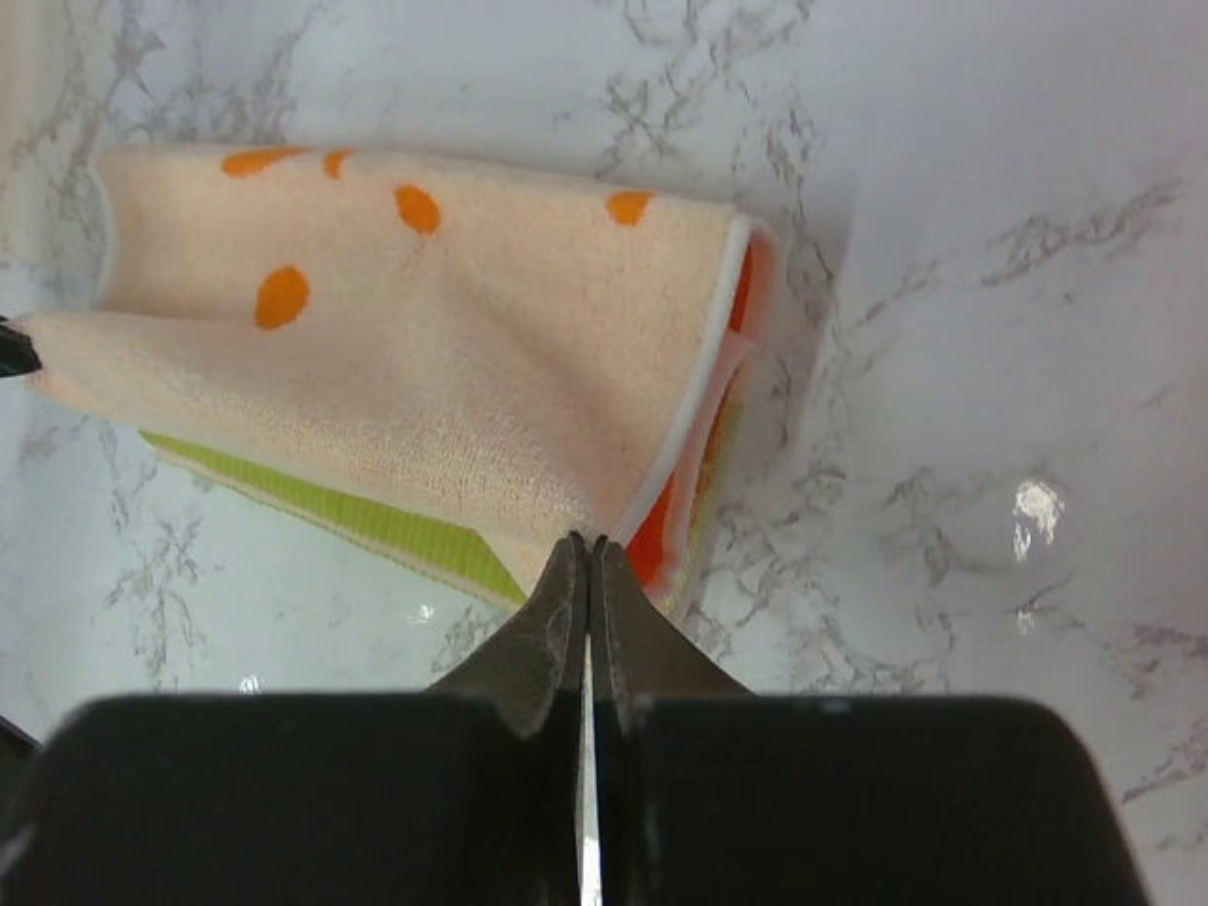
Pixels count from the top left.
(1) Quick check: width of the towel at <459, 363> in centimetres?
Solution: I'd say 12.5 cm.
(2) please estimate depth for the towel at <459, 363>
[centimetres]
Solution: It's 19.1 cm away.
